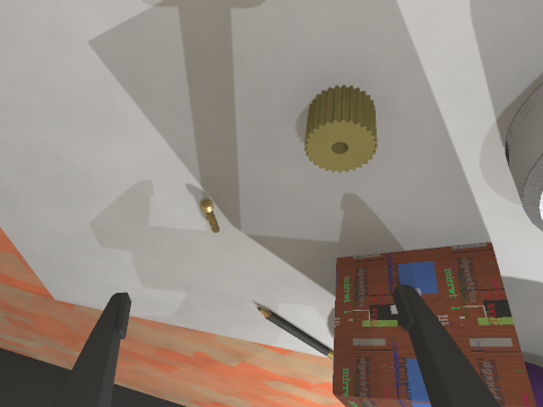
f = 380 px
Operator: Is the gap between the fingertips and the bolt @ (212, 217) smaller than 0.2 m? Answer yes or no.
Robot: Yes.
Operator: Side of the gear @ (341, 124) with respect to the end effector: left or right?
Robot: Right.
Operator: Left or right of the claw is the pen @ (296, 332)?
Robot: Right.
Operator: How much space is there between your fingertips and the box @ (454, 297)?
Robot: Roughly 125 mm.
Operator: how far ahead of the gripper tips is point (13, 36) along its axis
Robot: Roughly 103 mm.
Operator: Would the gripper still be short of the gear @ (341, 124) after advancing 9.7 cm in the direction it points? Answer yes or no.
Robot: No.
